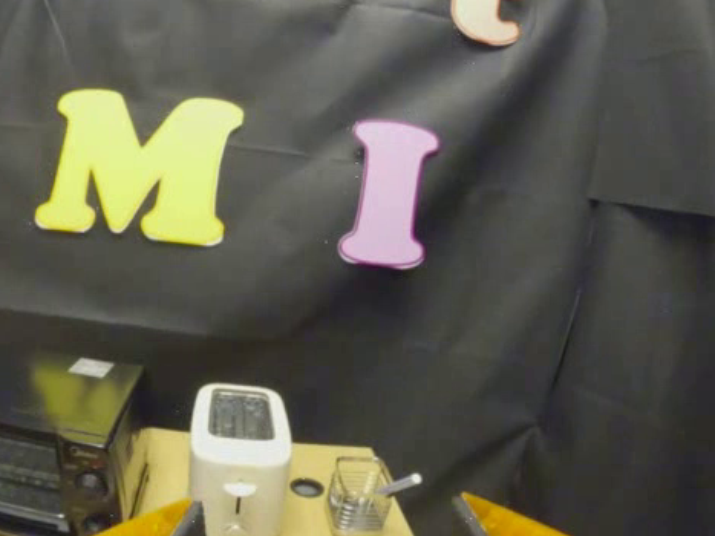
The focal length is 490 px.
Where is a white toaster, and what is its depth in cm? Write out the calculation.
Position in the image: (239, 429)
Edges: (190, 463), (290, 463)
Apparent span = 290 - 190 = 100 px
Actual span ≈ 10.9 cm
Distance = focal length * actual span / apparent span = 490 * 10.9 / 100 = 53.4 cm
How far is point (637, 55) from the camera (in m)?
0.75
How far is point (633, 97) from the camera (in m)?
0.78
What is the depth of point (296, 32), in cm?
77.5
